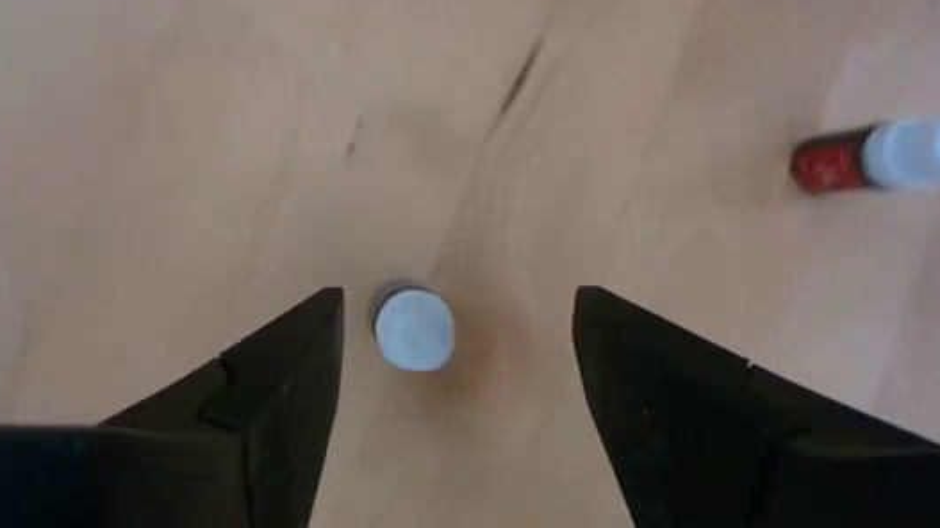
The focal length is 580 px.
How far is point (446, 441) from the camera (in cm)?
16.5
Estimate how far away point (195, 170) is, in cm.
16.1
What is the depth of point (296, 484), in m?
0.086
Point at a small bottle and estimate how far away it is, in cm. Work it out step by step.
Pixel: (892, 154)
Edges: (871, 125), (874, 188)
Span in the image = √((874 − 871)² + (188 − 125)²) = 63 px
True span ≈ 1.8 cm
Distance from the camera = focal length × true span ÷ span in the image = 580 × 1.8 ÷ 63 = 16.6 cm
